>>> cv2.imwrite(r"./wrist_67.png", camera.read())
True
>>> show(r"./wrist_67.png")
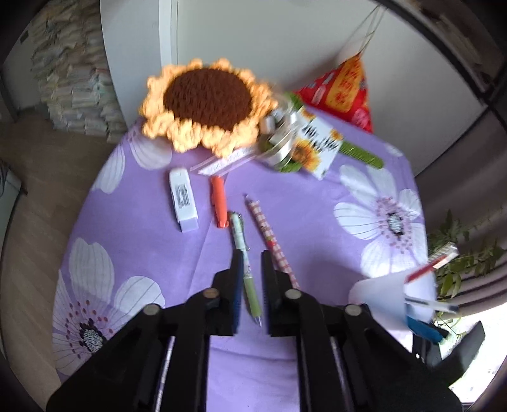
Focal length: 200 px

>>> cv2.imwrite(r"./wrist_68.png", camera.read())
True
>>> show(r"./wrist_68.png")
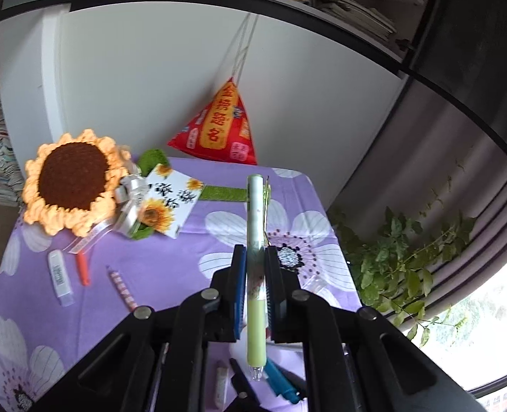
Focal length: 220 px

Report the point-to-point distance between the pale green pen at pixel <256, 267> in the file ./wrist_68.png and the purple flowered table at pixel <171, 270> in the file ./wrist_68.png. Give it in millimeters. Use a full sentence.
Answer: The estimated distance from the purple flowered table at pixel <171, 270> in the file ./wrist_68.png to the pale green pen at pixel <256, 267> in the file ./wrist_68.png is 184 mm.
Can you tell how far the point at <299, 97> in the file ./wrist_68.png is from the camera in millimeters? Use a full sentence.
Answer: Looking through the camera, the point at <299, 97> in the file ./wrist_68.png is about 548 mm away.
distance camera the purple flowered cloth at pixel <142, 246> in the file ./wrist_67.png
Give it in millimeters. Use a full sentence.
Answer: From the lens, the purple flowered cloth at pixel <142, 246> in the file ./wrist_67.png is about 187 mm away.
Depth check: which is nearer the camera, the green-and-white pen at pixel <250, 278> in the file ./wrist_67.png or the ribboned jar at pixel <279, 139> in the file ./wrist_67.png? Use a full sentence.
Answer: In the depth comparison of the green-and-white pen at pixel <250, 278> in the file ./wrist_67.png and the ribboned jar at pixel <279, 139> in the file ./wrist_67.png, the closer one is the green-and-white pen.
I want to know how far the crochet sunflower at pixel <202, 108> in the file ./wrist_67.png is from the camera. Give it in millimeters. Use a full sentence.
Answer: The crochet sunflower at pixel <202, 108> in the file ./wrist_67.png has a depth from the camera of 210 mm.
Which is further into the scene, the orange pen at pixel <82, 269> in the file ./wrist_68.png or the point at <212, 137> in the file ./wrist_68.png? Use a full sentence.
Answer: Of the orange pen at pixel <82, 269> in the file ./wrist_68.png and the point at <212, 137> in the file ./wrist_68.png, the more distant from the viewpoint is the point at <212, 137> in the file ./wrist_68.png.
